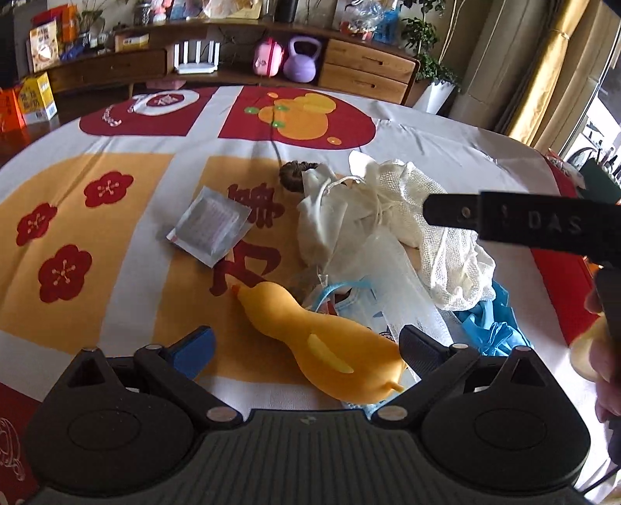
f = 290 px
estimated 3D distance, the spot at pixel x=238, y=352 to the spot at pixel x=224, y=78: 1638 millimeters.
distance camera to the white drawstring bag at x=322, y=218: 198 millimeters.
